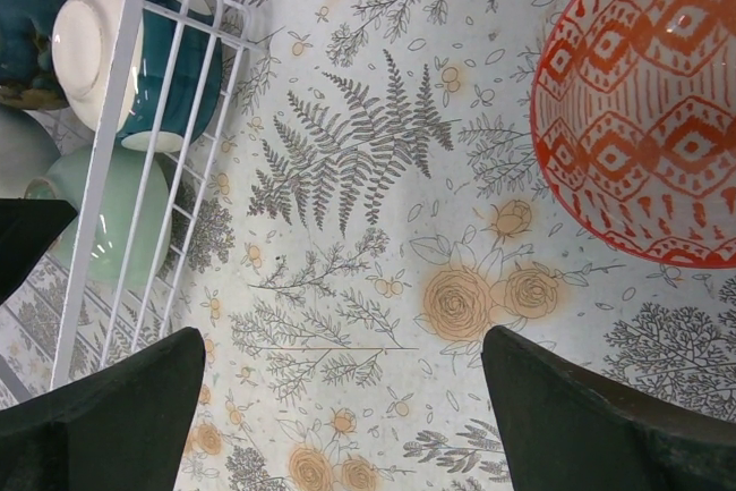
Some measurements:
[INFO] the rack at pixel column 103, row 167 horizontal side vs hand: left
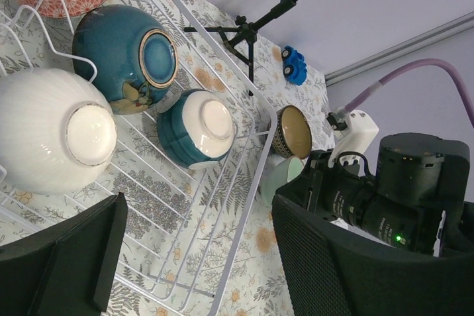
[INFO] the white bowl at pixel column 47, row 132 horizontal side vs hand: left
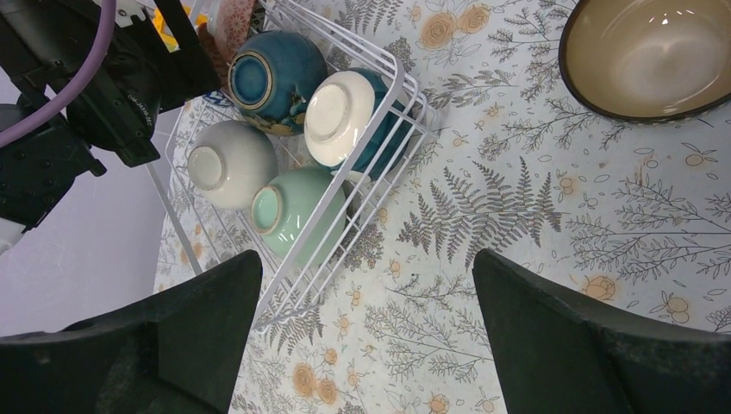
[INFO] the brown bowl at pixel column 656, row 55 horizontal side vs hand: right
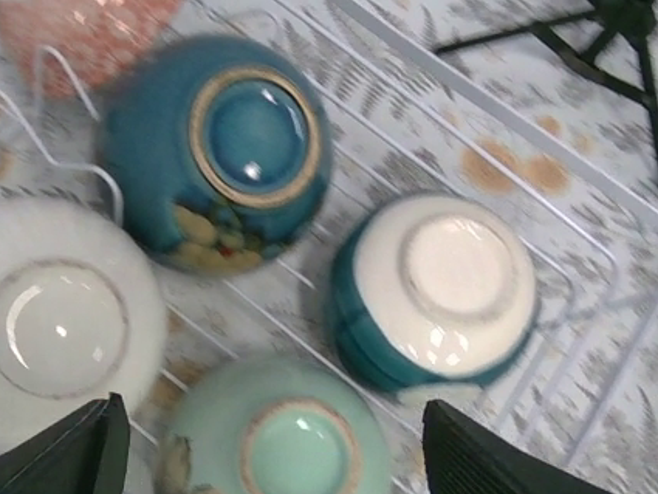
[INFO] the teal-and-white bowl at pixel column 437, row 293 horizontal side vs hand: right
